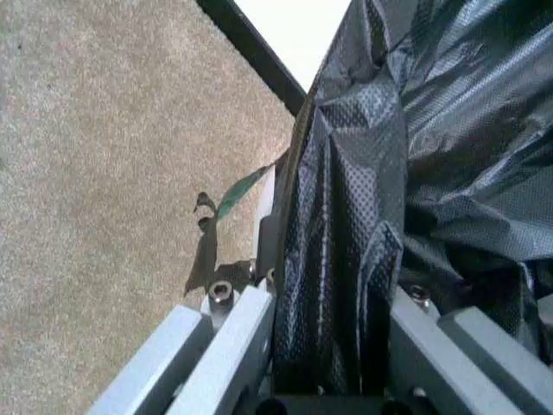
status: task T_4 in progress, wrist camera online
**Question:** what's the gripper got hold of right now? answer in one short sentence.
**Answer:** it's holding some shiny black plastic between its fingers.

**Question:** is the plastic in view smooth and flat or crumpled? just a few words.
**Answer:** crumpled and creased

**Question:** Range to the bag near (346, 260) in m?
**Answer:** 0.076 m

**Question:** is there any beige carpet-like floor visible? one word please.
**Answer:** yes

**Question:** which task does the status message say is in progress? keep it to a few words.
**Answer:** task T_4

